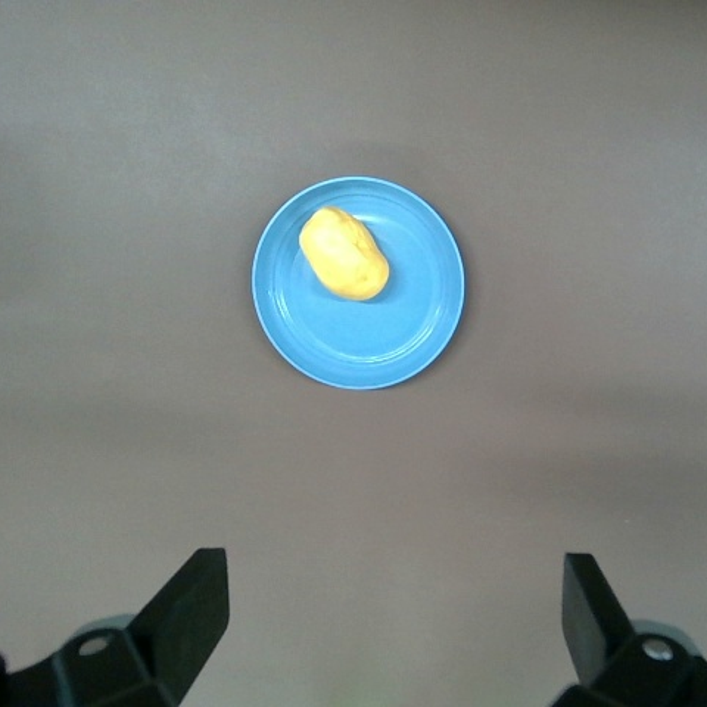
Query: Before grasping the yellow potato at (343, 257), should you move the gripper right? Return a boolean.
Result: False
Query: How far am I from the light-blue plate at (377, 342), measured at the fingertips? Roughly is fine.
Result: 41 centimeters.
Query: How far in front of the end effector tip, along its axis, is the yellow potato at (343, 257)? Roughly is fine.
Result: 36 centimeters.
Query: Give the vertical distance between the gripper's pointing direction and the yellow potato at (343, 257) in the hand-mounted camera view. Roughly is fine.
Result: Up 11 centimeters.
